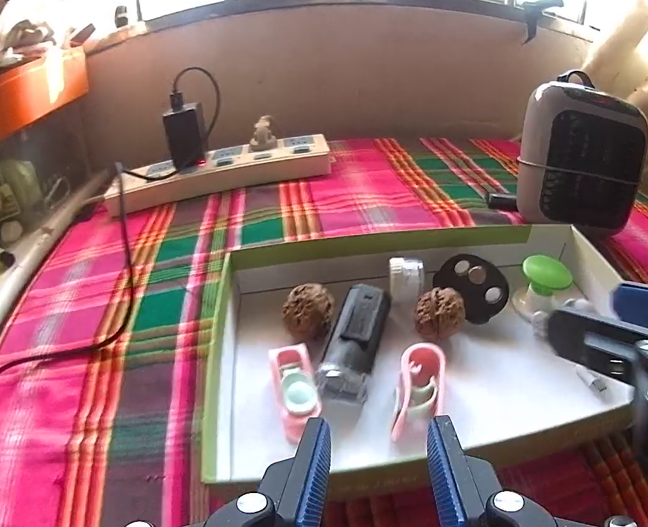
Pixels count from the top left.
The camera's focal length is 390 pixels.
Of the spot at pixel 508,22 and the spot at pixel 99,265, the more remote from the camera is the spot at pixel 508,22.
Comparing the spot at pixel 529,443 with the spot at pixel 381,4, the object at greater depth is the spot at pixel 381,4.
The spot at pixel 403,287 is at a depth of 21.6 cm.
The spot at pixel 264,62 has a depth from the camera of 50.5 cm.
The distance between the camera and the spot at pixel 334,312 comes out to 23.1 cm.
